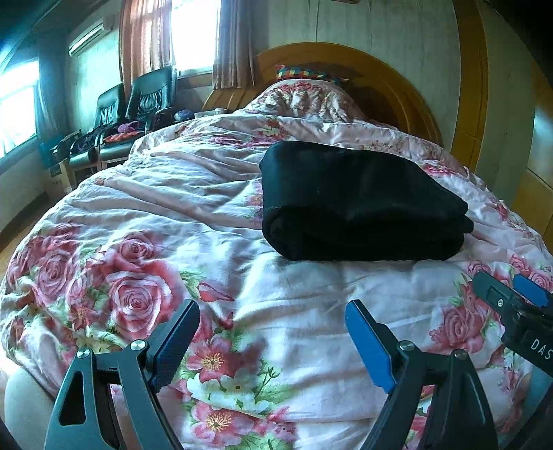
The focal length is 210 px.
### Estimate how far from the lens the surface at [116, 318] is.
151 mm

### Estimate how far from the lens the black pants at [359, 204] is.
228 mm

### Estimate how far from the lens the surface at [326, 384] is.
125 mm

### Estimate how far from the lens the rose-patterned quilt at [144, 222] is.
236 mm

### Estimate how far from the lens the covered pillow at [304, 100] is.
1119 mm

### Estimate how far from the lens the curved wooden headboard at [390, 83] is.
1227 mm

